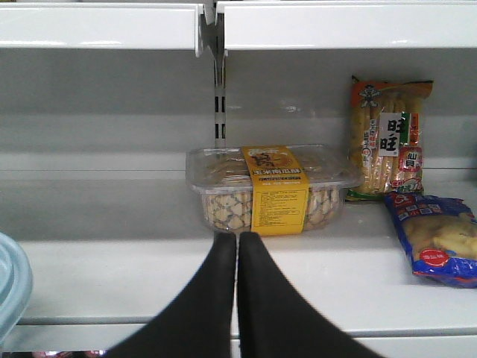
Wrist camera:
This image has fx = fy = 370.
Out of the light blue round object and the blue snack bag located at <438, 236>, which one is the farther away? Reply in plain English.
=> The blue snack bag is farther.
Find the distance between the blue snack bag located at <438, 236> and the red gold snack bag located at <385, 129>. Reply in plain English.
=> Estimated: 0.202 m.
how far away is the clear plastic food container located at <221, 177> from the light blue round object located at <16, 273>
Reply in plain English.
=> Around 0.271 m, point to point.
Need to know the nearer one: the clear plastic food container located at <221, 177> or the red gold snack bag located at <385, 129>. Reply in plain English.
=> Should be the clear plastic food container.
